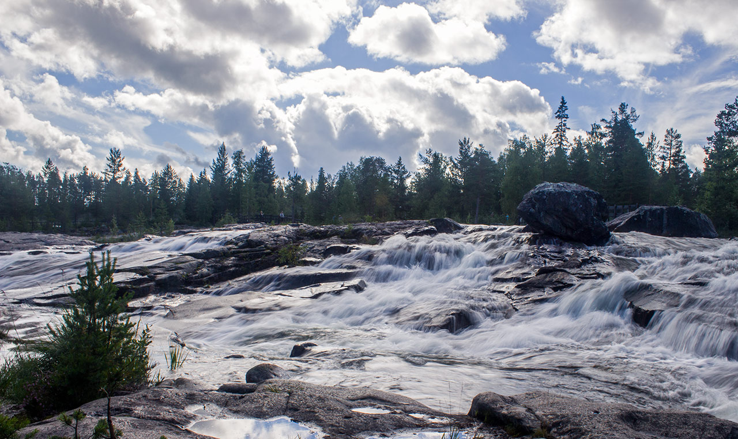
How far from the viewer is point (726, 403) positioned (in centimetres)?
526

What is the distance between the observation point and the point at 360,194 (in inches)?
2574

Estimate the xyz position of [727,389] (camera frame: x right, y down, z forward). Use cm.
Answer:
(514, 243, 569)

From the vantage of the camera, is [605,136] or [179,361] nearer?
[179,361]

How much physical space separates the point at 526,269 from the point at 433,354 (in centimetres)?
696

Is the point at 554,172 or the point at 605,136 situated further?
the point at 605,136

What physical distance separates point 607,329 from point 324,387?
7108 mm

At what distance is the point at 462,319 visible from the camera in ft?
31.7

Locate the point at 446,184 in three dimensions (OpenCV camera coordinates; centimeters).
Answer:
(1070, -477, 5481)

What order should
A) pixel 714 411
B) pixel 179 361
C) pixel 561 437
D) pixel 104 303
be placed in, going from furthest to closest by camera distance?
1. pixel 179 361
2. pixel 714 411
3. pixel 104 303
4. pixel 561 437

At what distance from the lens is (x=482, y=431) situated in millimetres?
3342

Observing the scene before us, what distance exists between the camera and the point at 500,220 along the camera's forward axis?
146ft

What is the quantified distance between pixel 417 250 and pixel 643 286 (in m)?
8.95

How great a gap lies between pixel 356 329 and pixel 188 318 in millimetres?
5086

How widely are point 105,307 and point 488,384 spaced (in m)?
5.07

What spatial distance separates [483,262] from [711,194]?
112 feet

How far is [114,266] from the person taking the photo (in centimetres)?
438

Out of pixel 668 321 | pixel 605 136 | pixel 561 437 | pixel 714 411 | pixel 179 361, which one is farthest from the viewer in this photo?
pixel 605 136

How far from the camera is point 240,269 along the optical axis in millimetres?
17969

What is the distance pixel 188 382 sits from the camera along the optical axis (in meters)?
4.63

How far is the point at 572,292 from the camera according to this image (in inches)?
422

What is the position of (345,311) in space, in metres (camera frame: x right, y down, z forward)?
(-0.68, 2.66, 11.52)

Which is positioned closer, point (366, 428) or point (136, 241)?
point (366, 428)
